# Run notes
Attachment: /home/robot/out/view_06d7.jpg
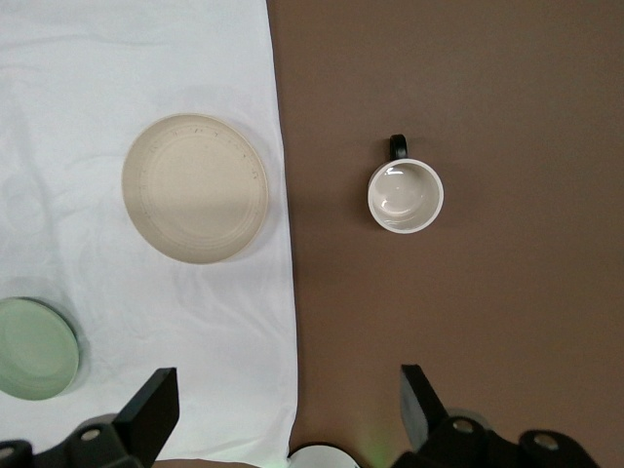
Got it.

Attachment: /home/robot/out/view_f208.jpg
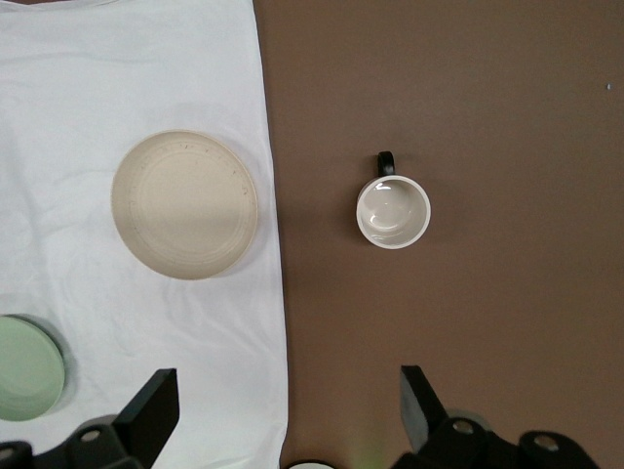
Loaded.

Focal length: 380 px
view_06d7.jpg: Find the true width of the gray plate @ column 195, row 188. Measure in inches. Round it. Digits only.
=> 9
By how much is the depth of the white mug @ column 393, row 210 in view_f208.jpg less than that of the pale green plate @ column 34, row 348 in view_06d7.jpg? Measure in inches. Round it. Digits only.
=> 4
